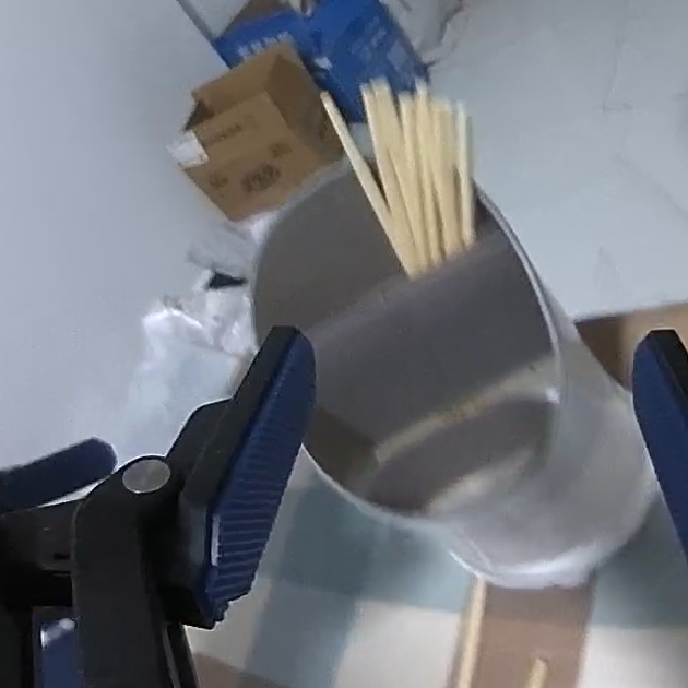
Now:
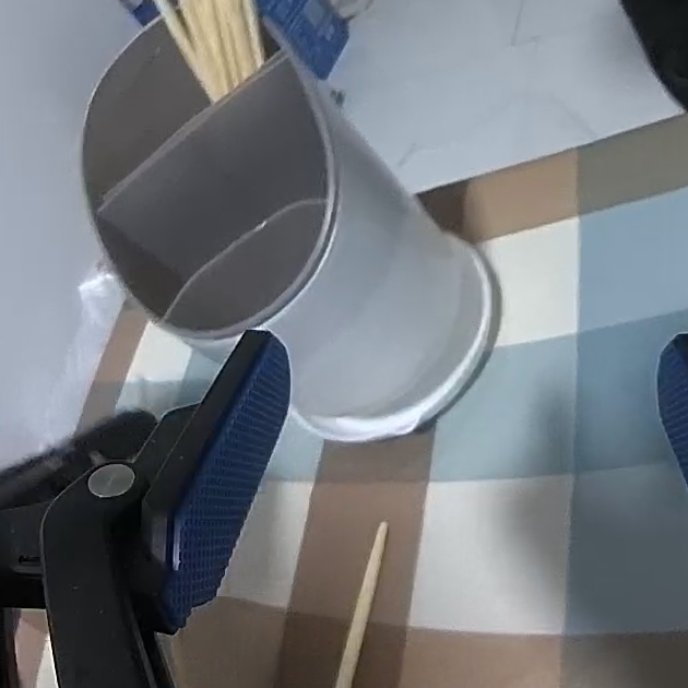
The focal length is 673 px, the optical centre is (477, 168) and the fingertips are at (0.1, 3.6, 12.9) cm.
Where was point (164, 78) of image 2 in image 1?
[344, 226]
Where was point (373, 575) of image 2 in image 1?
out of view
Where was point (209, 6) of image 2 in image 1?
[412, 167]
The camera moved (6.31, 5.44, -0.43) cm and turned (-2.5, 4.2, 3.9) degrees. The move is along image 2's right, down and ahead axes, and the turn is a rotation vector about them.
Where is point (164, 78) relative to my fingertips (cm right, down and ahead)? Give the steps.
Same point in image 1: (344, 226)
Lens distortion: too large to triangulate
Estimated depth ~ 26.1 cm
Right of the camera ~ -13.3 cm
Down from the camera ~ -3.9 cm
Offset = (right, down, depth) - fingertips = (-13.3, -3.9, 26.1) - (0.1, 3.6, 12.9) = (-13.4, -7.5, 13.2) cm
Between the fingers? no
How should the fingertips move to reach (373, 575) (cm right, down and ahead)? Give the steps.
Same point in image 1: out of view, so can't triangulate
Estimated depth ~ 23.3 cm
Right of the camera ~ -4.2 cm
Down from the camera ~ 16.4 cm
Offset = (right, down, depth) - fingertips = (-4.2, 16.4, 23.3) - (0.1, 3.6, 12.9) = (-4.3, 12.8, 10.4) cm
Between the fingers? no
